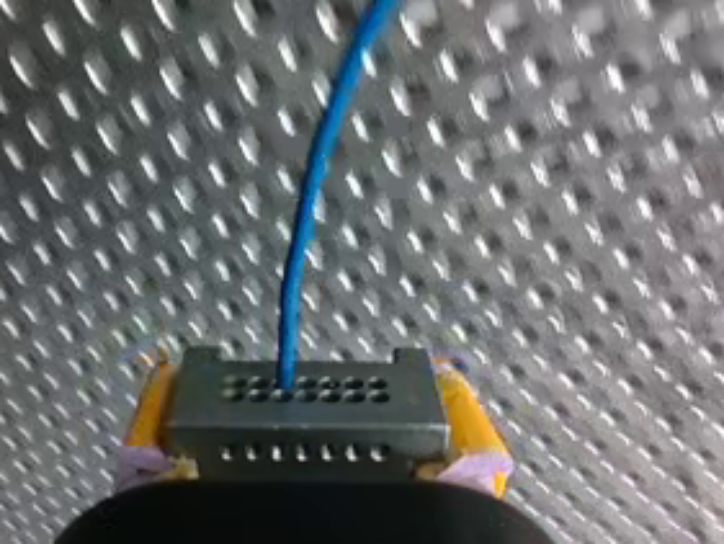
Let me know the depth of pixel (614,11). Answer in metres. Approximately 0.182 m.
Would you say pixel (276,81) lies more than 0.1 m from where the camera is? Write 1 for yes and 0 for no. 1
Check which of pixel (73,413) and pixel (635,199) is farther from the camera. It's pixel (73,413).
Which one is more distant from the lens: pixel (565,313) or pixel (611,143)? Looks like pixel (565,313).
